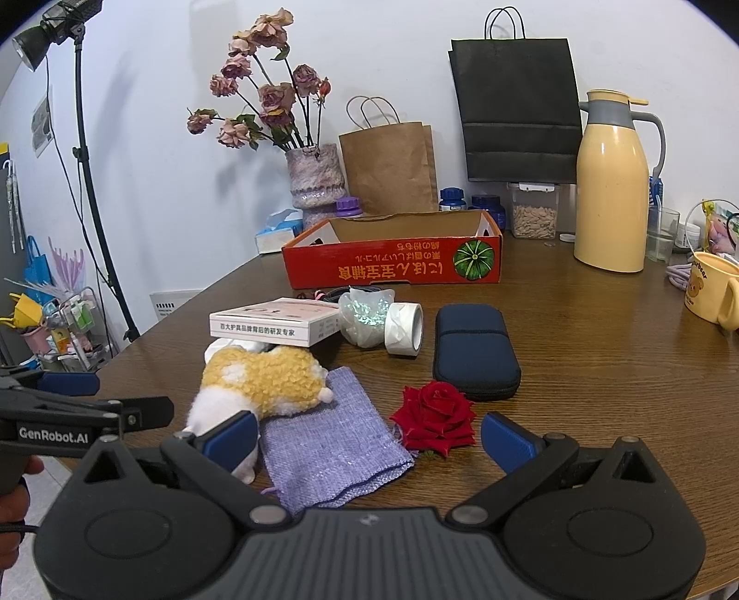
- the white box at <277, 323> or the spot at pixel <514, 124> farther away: spot at pixel <514, 124>
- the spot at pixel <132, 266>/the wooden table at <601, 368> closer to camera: wooden table at <601, 368>
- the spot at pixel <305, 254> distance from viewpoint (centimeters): 51.2
